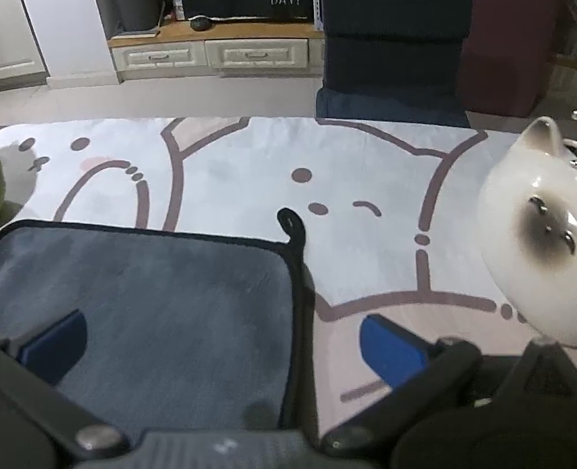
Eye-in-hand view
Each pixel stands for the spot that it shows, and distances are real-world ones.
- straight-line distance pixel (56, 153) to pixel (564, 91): 231.2 centimeters
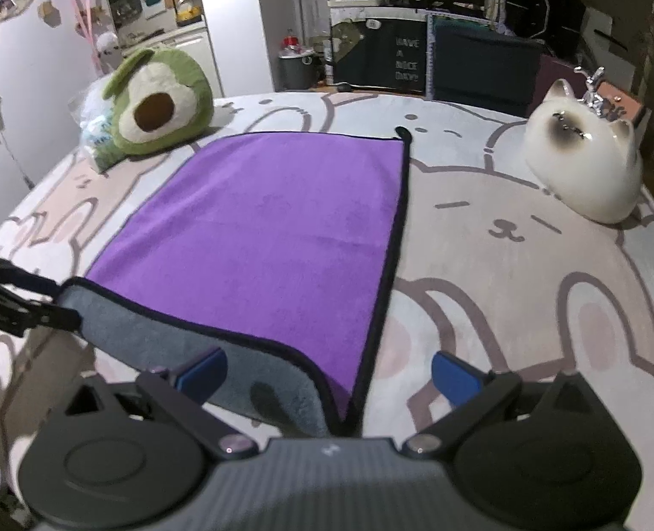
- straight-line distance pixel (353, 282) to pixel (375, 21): 195.8 centimeters
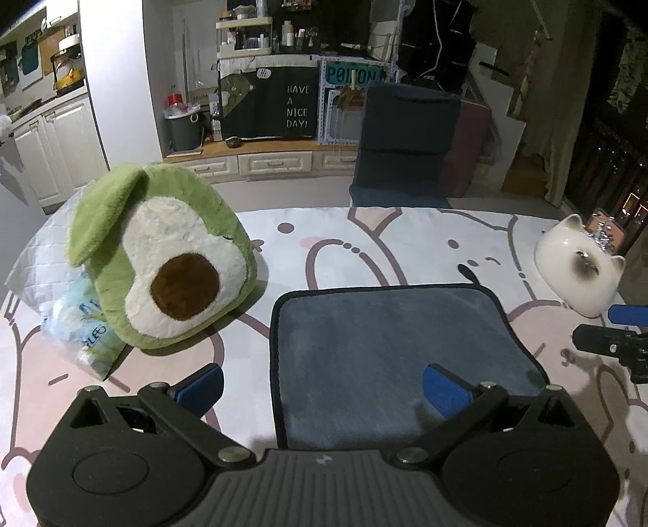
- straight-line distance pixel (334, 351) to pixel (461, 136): 180.2 centimeters
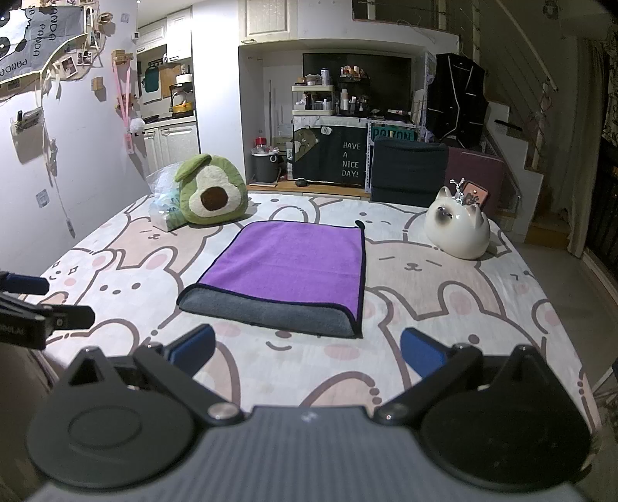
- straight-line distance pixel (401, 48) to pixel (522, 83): 101.5 centimeters
